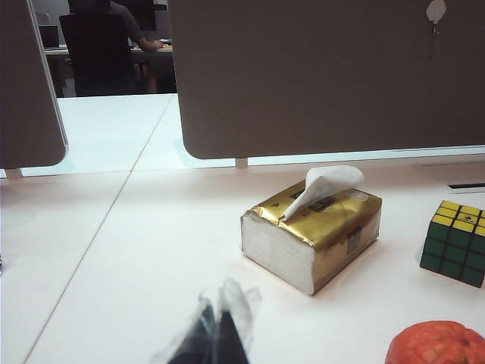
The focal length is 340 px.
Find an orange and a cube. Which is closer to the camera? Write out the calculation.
Orange: pixel (439, 343), depth ≈ 20.3 cm
Cube: pixel (456, 243), depth ≈ 33.9 cm
Depths: 20.3 < 33.9
Answer: orange
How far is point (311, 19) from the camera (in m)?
0.528
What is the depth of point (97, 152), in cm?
72.9
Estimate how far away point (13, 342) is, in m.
0.295
